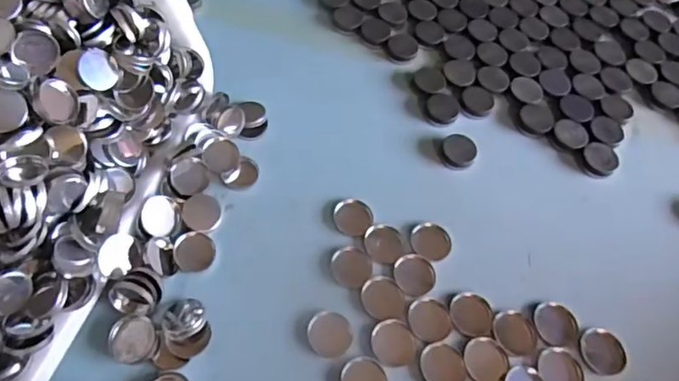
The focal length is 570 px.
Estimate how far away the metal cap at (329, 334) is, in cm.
43.8
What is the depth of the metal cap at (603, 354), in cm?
44.7
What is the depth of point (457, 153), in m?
0.54
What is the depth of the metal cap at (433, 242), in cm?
48.7
